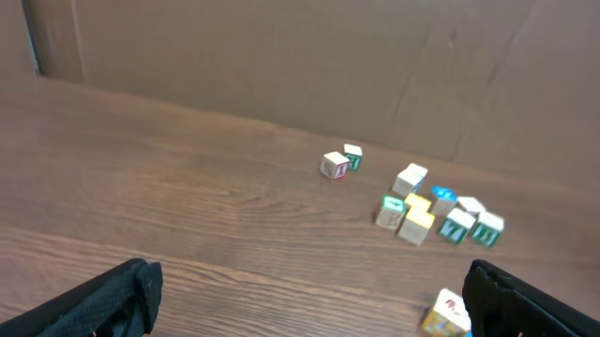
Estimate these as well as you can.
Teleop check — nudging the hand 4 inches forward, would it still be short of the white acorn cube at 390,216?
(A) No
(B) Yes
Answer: B
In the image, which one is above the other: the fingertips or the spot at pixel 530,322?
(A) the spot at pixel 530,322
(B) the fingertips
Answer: B
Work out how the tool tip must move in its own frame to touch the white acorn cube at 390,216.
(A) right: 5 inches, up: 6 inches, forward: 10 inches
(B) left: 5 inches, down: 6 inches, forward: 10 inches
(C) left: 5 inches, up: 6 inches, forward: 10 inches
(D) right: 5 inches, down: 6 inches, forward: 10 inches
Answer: D
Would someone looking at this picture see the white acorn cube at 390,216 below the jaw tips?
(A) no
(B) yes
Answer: A
